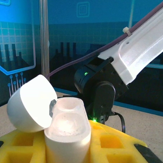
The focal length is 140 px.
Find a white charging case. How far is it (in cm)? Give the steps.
Pixel: (68, 134)
Opposite edges: (22, 85), (87, 156)
Size in the image = √((87 - 22)² + (156 - 85)²) = 96 px
True size ≈ 4.3 cm
Depth = focal length · true size / size in the image = 140 · 4.3 / 96 = 6.3 cm
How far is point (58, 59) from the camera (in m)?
0.900
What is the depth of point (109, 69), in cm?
20.4
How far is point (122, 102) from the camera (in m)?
0.752
